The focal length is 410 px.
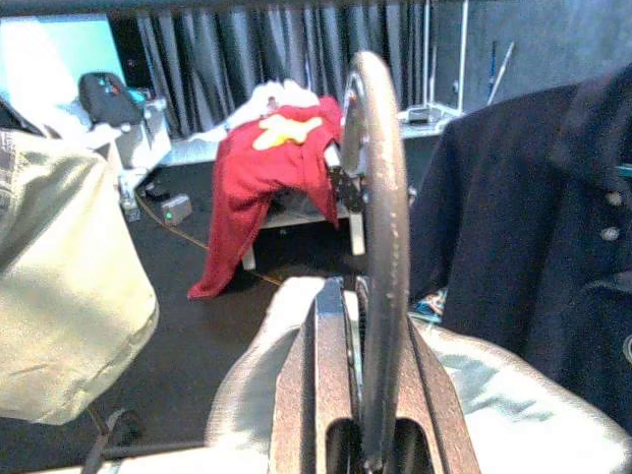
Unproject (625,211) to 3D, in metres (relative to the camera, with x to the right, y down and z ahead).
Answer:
(0.256, -0.021, 0.339)

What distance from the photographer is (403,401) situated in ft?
0.224

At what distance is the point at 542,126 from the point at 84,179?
17.78 inches

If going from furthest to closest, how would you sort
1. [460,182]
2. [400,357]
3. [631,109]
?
[460,182] → [631,109] → [400,357]

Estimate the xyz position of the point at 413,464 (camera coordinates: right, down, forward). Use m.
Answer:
(0.016, 0.036, 0.066)

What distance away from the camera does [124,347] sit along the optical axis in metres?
0.423

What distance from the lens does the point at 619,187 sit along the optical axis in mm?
331

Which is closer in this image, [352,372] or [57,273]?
[352,372]

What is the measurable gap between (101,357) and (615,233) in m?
0.485

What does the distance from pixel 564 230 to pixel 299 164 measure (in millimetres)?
1091

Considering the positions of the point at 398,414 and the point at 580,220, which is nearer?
the point at 398,414

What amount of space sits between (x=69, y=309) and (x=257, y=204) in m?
0.992

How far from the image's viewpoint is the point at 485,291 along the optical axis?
46.2cm

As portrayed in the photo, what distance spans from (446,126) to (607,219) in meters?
0.176

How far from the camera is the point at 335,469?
65mm

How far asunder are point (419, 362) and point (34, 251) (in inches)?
16.75

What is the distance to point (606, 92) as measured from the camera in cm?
33.0

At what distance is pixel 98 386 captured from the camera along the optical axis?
0.403 metres

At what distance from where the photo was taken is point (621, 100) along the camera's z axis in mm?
331

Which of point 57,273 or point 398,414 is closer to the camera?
point 398,414

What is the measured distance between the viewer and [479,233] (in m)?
0.450

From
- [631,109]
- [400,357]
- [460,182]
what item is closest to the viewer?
[400,357]

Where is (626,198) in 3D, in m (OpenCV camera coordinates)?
(0.254, -0.031, 0.336)
